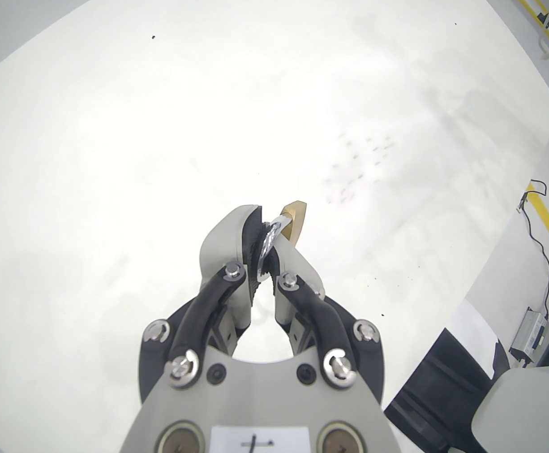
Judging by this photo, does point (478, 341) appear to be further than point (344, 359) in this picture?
Yes

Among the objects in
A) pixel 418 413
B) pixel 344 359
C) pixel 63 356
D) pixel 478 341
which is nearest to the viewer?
pixel 344 359

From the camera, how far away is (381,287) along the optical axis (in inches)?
10.24

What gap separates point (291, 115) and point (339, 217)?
0.425 ft

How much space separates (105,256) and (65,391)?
13.8cm

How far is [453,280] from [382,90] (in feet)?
0.884

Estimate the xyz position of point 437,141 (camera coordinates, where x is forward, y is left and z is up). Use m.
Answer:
(0.290, -0.224, 0.117)

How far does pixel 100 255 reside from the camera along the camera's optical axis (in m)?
0.195

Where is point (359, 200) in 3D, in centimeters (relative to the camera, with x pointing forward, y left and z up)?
(25.6, -10.0, 3.1)

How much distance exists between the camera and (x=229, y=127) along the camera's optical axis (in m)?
0.229

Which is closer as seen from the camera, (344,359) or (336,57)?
(344,359)

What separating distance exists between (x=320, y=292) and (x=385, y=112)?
0.279m

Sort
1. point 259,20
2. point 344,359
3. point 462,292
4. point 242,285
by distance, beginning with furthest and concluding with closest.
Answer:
point 462,292, point 259,20, point 242,285, point 344,359

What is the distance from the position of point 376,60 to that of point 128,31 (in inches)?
11.95

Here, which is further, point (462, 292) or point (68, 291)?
point (462, 292)

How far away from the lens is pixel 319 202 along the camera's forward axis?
246 mm

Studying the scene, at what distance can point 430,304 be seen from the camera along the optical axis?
276 mm

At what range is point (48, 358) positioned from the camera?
0.178 meters

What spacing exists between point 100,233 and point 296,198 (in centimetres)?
20.1

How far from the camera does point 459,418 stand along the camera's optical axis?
1.962 ft

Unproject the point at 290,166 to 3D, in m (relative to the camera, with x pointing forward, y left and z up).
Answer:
(0.240, -0.018, 0.067)

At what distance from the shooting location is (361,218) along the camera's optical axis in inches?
10.07

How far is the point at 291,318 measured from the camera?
0.290 ft
